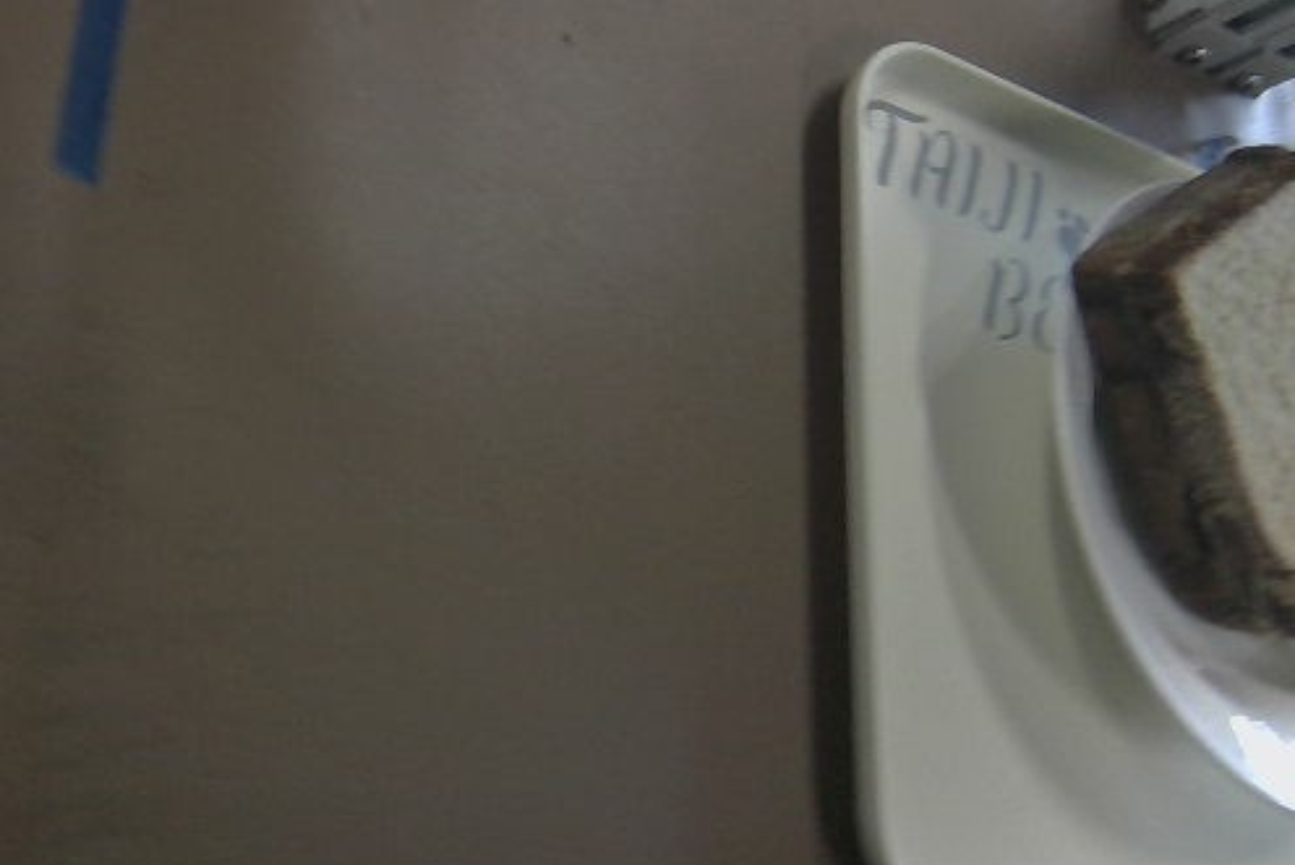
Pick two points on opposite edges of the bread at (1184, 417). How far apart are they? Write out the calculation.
Real size ~ 12.5 cm
Opposite edges: (1184, 186), (1184, 602)
Size in the image = 602 - 186 = 416 px
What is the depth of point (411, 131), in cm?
30.9
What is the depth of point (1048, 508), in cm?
37.6
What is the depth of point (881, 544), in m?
0.345
